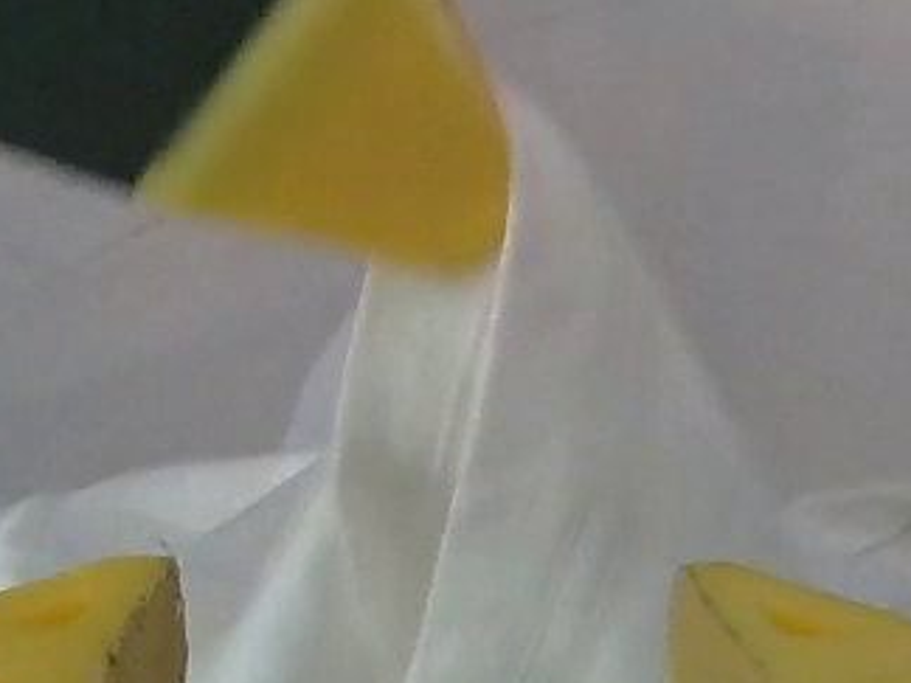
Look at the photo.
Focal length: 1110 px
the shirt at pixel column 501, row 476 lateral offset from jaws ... right by 0.01 m
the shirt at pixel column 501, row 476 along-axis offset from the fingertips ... 0.03 m
